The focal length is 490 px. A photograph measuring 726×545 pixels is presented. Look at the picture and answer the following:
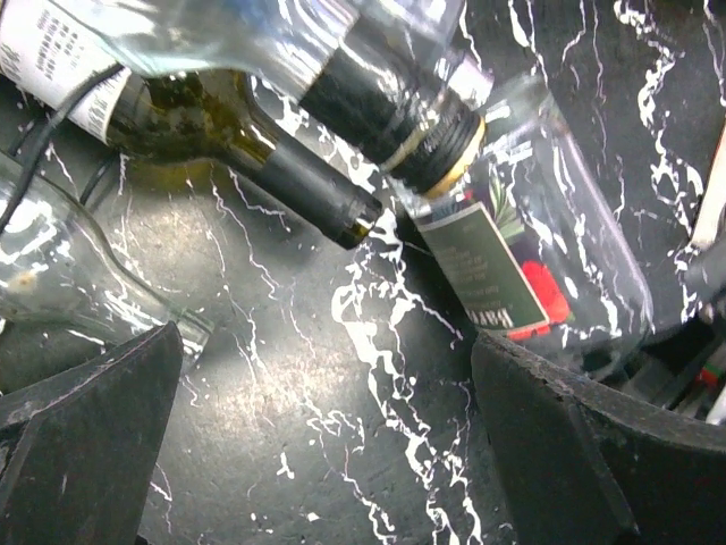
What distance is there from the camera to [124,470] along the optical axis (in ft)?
0.350

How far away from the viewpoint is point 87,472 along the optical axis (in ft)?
0.297

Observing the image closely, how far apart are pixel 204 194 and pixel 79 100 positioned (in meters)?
0.095

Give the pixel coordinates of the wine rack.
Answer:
(39, 148)

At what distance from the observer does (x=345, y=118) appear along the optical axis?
0.426 ft

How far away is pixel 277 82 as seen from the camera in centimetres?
13.0

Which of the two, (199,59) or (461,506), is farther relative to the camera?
(461,506)

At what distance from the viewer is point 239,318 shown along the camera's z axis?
26.6cm

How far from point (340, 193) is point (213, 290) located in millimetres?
91

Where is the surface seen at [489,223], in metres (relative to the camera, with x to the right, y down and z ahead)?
(0.061, -0.024, 0.244)

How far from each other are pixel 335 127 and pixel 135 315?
131mm

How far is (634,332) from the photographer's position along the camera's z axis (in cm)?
26.0

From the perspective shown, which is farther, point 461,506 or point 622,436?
point 461,506

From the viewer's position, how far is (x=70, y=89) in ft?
0.574

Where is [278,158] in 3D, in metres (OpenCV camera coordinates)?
(-0.037, -0.050, 0.214)

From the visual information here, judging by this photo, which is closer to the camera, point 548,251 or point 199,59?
point 199,59

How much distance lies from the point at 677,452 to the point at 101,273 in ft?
0.650

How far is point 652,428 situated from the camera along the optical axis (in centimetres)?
7.6
